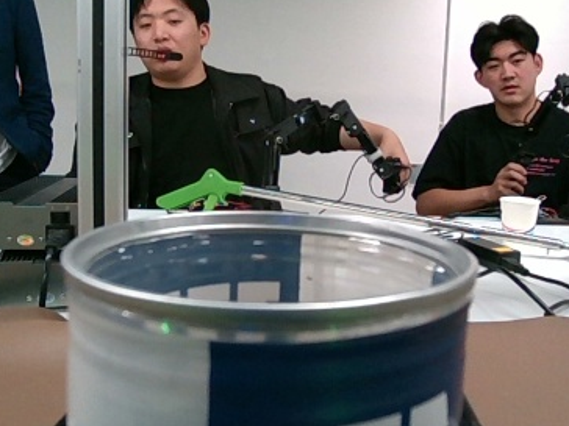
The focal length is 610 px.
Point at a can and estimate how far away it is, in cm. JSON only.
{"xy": [268, 412], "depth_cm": 9.0}
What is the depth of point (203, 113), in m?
1.530
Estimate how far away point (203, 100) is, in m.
1.531
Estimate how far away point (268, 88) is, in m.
1.641
